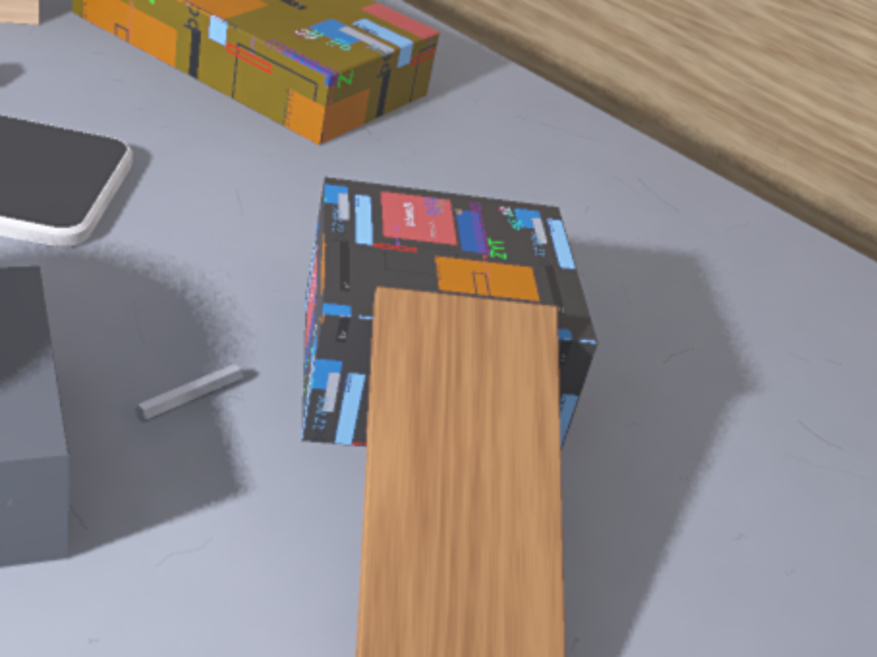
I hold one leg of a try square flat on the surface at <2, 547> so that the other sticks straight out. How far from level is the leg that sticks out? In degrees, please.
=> 0
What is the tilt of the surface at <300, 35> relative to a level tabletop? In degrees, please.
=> 0
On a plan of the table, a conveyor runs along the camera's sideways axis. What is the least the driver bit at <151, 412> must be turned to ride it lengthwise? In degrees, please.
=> 45
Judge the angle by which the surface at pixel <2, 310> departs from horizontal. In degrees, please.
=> 0
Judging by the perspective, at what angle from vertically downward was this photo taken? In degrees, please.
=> 54
